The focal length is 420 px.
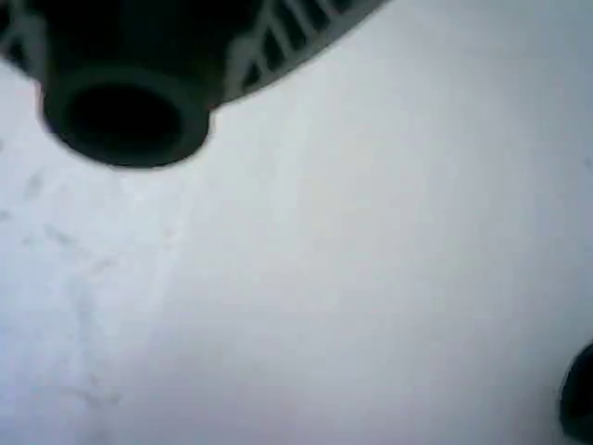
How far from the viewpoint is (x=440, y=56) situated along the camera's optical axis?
0.573 feet

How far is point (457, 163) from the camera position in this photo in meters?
0.192

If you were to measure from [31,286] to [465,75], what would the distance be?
0.238 meters

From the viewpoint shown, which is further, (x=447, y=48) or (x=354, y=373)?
(x=354, y=373)

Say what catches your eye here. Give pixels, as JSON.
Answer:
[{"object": "black sleeve", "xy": [125, 120]}]

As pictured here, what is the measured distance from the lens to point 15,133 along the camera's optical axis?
0.191 metres

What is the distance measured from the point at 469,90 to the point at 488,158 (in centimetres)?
3.2

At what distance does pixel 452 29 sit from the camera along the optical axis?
0.171 meters

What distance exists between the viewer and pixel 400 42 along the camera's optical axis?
0.568 ft

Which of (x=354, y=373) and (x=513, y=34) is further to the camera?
(x=354, y=373)

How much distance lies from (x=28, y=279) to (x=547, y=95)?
0.267m

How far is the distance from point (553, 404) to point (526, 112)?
0.176 meters

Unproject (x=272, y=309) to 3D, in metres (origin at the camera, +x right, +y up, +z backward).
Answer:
(-0.018, -0.046, -0.225)

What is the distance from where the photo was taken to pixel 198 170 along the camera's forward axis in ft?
0.642

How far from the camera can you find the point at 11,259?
217mm

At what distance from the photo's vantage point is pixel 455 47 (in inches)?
6.82

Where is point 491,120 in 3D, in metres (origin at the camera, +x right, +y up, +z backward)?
(0.081, 0.045, -0.184)
